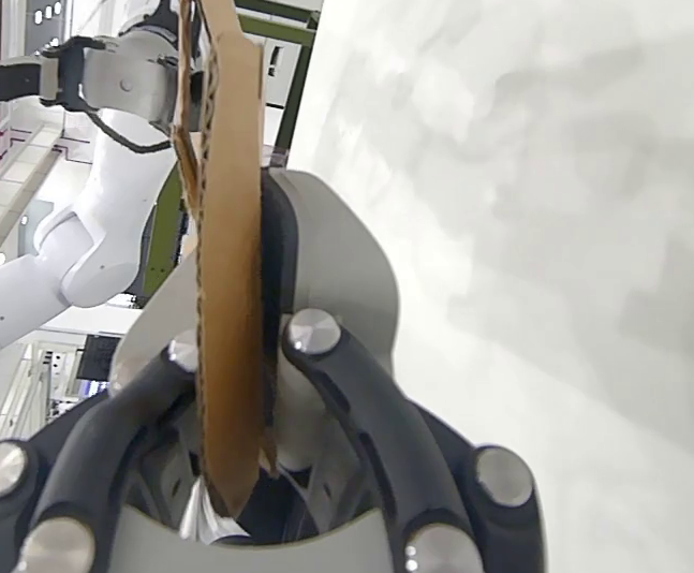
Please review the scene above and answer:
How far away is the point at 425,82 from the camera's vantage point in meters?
0.384

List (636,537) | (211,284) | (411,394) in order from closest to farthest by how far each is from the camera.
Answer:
(211,284) → (636,537) → (411,394)

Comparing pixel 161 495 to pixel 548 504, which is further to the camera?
pixel 548 504

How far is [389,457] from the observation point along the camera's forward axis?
0.072m

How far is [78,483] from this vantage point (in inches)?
2.49

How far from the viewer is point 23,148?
5871 millimetres

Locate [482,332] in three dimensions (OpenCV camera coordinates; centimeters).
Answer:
(7.6, 2.5, 31.2)

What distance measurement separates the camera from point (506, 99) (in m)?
0.295

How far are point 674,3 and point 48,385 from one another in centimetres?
627.9

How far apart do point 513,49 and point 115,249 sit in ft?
1.525

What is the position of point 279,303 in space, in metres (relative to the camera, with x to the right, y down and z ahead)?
(-0.012, 0.003, 0.093)

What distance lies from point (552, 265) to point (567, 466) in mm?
91

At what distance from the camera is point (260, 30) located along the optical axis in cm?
83.0

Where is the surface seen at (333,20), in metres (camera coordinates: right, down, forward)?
(-0.015, -0.327, 0.590)

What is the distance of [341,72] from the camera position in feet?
1.809

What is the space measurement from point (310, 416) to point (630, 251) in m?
0.185

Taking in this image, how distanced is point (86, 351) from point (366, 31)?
18.409 feet

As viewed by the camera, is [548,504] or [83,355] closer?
[548,504]

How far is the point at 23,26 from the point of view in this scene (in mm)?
5566

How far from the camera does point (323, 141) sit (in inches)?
23.79

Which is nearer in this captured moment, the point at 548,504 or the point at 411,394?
the point at 548,504

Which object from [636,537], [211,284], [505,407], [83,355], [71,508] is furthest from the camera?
[83,355]

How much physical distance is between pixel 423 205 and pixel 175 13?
0.775 ft
